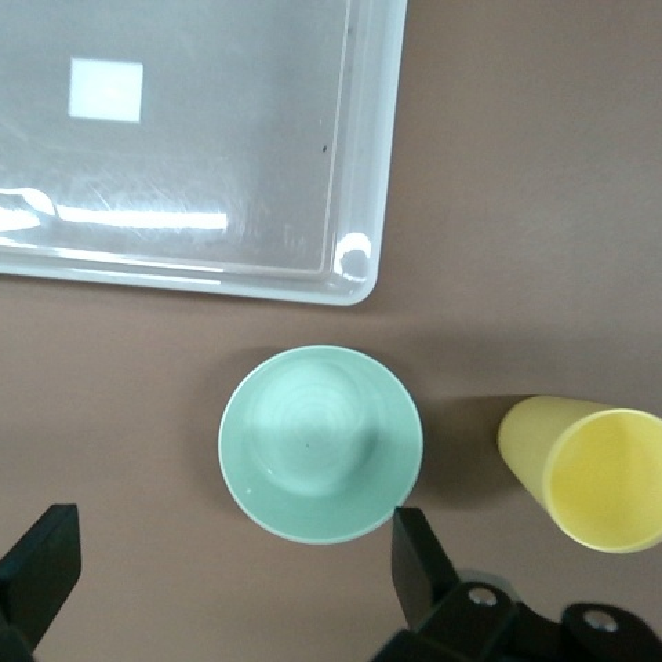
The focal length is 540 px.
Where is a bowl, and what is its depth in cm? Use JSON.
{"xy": [320, 443], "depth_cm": 35.8}
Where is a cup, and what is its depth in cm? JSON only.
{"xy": [599, 473], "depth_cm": 32.4}
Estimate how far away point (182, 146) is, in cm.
33.7
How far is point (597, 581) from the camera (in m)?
0.365
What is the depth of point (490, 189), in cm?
33.9
